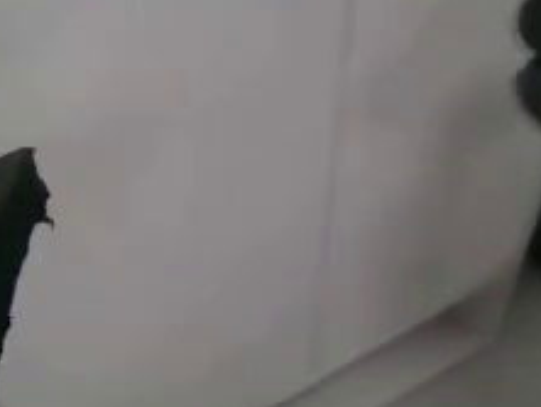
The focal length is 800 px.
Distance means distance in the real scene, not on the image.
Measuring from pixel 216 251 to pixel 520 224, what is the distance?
34.6 cm

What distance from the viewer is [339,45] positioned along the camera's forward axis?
0.39 meters

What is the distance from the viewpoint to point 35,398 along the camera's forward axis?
0.40 m

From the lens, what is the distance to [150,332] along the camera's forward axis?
1.406ft

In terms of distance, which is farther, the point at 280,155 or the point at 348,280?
the point at 348,280

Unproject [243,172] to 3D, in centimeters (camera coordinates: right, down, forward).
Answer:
(-1.4, -1.5, 39.9)

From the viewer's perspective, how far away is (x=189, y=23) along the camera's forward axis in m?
0.32

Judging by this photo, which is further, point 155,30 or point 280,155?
point 280,155

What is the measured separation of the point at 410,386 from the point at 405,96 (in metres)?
0.39

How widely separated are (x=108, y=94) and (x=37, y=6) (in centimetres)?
5.1

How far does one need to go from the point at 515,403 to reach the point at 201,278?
462 mm

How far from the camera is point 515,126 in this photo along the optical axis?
560 millimetres

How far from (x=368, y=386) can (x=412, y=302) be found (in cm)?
14.8

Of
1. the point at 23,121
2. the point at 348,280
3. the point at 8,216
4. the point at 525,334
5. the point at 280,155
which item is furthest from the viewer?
the point at 525,334

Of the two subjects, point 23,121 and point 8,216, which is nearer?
point 8,216

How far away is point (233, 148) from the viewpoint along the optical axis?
0.38m

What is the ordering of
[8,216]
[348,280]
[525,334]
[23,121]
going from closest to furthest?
[8,216]
[23,121]
[348,280]
[525,334]

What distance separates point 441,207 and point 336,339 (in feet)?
0.41

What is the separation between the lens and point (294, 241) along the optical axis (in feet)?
1.53

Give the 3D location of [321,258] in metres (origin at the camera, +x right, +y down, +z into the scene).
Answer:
(0.031, 0.035, 0.498)

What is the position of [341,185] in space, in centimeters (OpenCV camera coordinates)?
(4.0, -1.1, 46.2)

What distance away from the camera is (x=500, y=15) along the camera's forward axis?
0.46 meters

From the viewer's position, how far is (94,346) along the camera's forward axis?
40.4 cm
